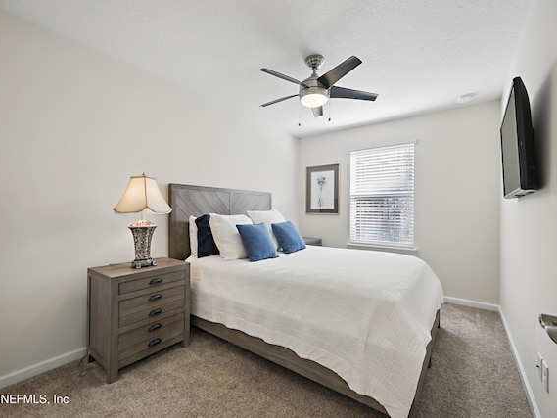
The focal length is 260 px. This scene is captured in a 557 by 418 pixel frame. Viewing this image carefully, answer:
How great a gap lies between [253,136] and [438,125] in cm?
262

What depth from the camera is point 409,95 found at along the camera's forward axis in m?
3.11

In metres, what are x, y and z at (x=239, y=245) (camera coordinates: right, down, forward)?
(-0.41, 0.38, 2.67)

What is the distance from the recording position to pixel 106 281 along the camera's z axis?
72.5 inches

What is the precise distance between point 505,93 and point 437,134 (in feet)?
2.84

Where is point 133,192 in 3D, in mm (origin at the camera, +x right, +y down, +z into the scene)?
(-1193, -137, 2100)

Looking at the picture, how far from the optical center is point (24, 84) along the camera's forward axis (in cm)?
188

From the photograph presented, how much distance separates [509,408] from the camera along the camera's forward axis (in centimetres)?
163

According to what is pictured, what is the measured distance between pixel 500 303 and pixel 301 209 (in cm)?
308

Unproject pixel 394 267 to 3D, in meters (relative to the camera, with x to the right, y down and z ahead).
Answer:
(0.99, 0.50, 2.21)

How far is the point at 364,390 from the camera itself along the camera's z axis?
1.45 m

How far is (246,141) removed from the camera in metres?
3.83

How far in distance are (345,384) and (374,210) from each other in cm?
297

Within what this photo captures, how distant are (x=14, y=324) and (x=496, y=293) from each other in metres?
4.81

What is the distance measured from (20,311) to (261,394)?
6.01 ft

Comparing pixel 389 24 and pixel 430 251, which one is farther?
pixel 430 251

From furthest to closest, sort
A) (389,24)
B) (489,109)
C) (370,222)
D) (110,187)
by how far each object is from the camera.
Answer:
1. (370,222)
2. (489,109)
3. (110,187)
4. (389,24)

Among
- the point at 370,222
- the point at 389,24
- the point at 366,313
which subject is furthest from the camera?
the point at 370,222

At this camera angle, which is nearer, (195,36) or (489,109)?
(195,36)

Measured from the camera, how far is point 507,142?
1788mm

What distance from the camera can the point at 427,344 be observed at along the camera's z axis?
1.61m

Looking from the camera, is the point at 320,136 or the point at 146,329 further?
the point at 320,136

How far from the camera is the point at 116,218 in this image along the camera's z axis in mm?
2362
